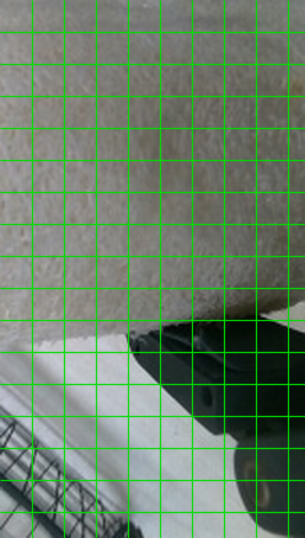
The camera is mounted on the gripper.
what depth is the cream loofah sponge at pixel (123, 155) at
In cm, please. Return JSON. {"value_cm": 6.2}
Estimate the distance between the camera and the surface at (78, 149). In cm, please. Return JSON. {"value_cm": 6.0}
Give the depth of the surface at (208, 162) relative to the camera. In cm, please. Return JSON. {"value_cm": 6.6}
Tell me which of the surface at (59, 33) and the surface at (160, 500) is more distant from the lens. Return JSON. {"value": "surface at (160, 500)"}
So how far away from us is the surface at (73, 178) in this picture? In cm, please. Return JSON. {"value_cm": 6.1}
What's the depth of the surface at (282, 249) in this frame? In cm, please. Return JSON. {"value_cm": 7.5}
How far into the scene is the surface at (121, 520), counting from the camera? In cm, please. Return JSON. {"value_cm": 23.9}
